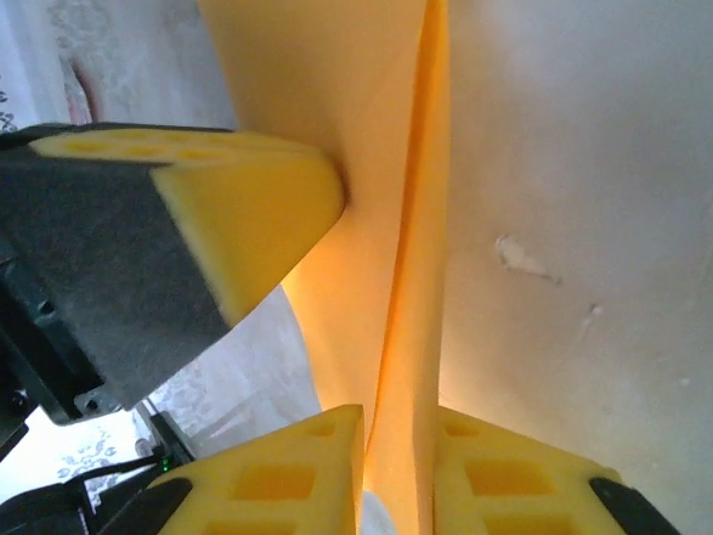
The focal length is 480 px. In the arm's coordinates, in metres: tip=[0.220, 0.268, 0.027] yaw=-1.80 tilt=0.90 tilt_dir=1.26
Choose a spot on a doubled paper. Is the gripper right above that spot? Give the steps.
Doubled paper: at (366, 97)
Going straight down, the gripper lands at: (456, 391)
Gap right in the image ≈ -0.030 m
Gap up in the image ≈ 0.060 m
Image right, in the arm's axes = (cos(yaw), sin(yaw)) = (cos(-1.80), sin(-1.80)) = (-0.227, -0.974)
Image up, in the arm's axes = (-sin(yaw), cos(yaw)) = (0.974, -0.227)
Move = gap right * image right + gap up * image up = -0.030 * (-0.227, -0.974) + 0.060 * (0.974, -0.227) = (0.065, 0.016) m
Target = tip + move = (0.220, 0.268) + (0.065, 0.016) = (0.285, 0.284) m
Length of the move = sqrt(0.065^2 + 0.016^2) = 0.067 m
Lined up (within 0.02 m)? 0.067 >= 0.02, so no
